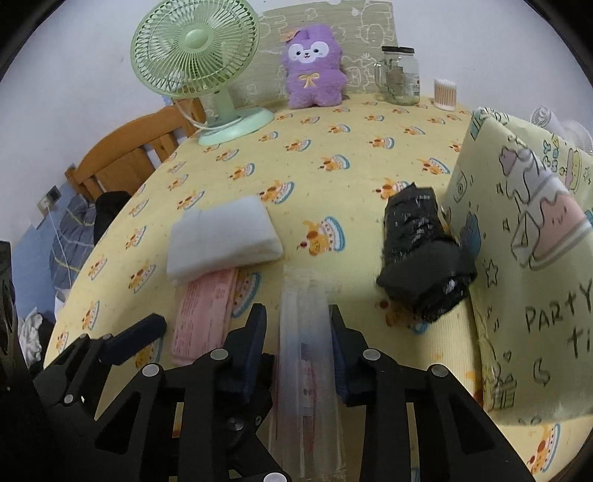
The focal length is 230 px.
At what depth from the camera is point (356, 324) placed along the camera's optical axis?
127 mm

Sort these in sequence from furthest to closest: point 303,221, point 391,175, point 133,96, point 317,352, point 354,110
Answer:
point 133,96 → point 354,110 → point 391,175 → point 303,221 → point 317,352

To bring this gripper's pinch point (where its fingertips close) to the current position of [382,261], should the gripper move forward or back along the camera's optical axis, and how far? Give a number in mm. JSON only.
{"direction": "forward", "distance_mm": 22}

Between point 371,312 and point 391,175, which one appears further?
point 391,175

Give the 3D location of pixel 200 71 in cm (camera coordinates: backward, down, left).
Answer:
(-25.1, -28.8, 14.9)

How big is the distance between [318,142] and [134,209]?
0.30 m

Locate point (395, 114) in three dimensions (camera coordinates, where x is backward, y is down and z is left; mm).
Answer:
(-336, -258, -186)

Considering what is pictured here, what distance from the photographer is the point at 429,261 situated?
0.324 ft

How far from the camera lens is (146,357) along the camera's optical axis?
5.33 inches

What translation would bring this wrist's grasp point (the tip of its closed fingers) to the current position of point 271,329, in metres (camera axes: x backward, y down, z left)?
(-0.007, 0.010, 0.015)

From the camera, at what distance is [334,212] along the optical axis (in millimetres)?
192

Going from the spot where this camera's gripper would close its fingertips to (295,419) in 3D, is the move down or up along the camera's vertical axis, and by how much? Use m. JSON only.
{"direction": "down", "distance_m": 0.021}

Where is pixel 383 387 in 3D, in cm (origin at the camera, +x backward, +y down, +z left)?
(-5.8, 4.1, -2.7)

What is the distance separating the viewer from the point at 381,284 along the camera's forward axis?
12.6 centimetres

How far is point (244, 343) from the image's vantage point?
84 millimetres

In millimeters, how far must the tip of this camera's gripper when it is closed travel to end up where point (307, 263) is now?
46

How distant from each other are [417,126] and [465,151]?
0.834 ft

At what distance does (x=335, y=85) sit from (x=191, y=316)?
494mm

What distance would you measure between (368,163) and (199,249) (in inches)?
7.79

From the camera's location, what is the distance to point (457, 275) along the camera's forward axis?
8.6cm

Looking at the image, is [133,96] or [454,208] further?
[133,96]

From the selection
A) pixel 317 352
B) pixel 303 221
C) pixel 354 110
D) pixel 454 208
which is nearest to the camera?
pixel 317 352

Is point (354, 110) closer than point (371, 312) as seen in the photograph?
No

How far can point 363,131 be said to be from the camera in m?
0.30

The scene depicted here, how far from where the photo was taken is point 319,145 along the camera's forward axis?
285mm

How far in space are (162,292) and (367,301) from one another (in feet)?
0.54
